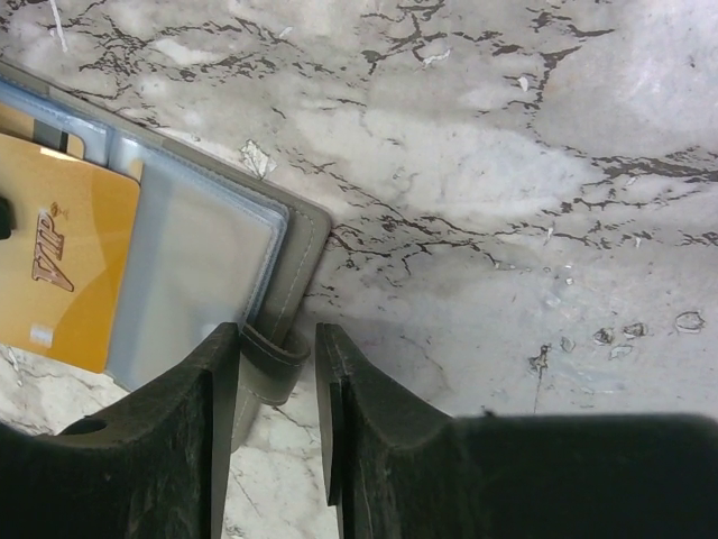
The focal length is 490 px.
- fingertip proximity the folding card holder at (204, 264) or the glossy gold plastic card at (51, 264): The folding card holder.
